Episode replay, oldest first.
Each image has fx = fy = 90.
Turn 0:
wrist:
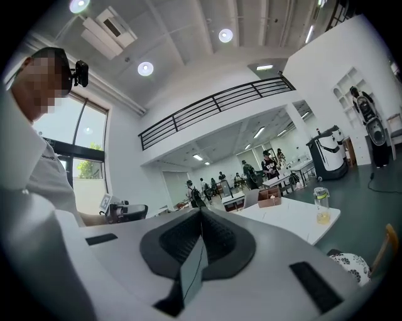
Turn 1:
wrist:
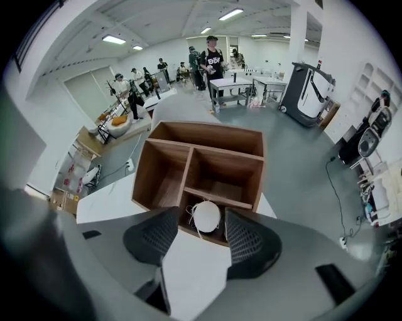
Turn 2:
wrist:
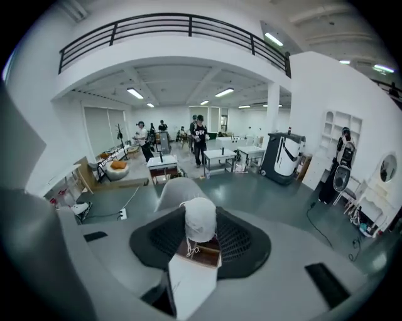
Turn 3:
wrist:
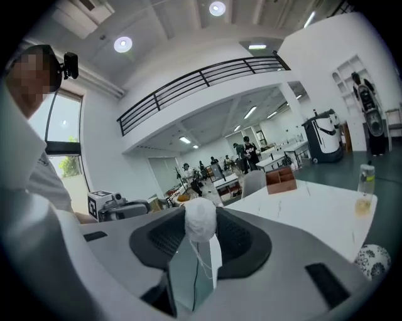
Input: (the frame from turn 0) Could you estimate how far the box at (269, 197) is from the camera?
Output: About 0.71m.
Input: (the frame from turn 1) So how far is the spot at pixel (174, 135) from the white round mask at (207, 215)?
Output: About 0.17m.
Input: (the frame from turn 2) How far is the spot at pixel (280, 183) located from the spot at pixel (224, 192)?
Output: About 1.33m.
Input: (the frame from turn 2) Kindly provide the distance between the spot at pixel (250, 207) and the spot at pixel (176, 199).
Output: About 1.23m.
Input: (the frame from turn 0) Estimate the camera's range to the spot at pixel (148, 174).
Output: About 3.27m.
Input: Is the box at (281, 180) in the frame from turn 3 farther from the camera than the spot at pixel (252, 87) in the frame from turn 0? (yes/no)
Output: No.
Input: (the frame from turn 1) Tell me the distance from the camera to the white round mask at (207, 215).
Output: About 0.12m.
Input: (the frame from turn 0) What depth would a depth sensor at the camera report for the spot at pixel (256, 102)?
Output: About 2.30m.
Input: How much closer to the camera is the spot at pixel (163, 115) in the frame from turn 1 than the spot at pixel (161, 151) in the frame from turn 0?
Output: 2.36m.
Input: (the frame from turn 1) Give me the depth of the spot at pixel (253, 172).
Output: About 0.13m.
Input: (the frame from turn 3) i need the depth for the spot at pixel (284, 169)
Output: About 0.55m.
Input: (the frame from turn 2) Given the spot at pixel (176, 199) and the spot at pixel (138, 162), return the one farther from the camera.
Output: The spot at pixel (138, 162).
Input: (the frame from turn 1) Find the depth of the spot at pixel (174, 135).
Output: About 0.20m.
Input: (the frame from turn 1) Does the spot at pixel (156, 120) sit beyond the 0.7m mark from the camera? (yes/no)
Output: No.
